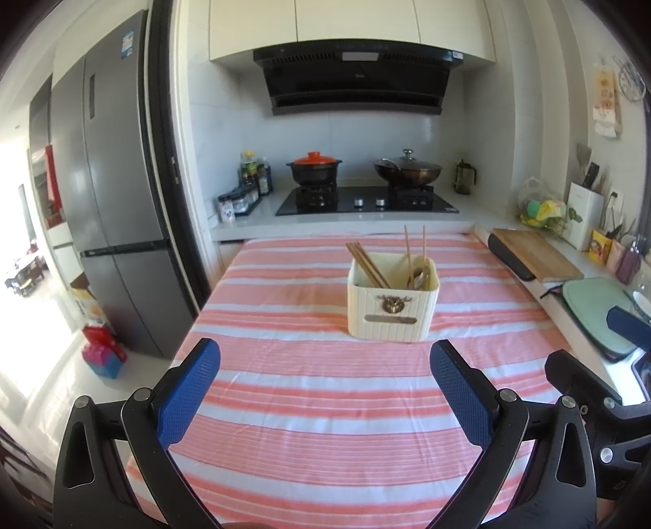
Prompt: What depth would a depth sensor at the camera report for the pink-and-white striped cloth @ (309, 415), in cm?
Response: 33.8

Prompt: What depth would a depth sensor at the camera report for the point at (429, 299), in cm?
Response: 39.3

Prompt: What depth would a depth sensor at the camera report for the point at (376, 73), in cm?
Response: 88.2

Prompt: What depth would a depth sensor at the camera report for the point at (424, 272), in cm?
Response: 47.3

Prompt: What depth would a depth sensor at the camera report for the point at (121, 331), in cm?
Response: 122.9

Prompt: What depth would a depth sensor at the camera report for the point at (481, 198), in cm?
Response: 108.3

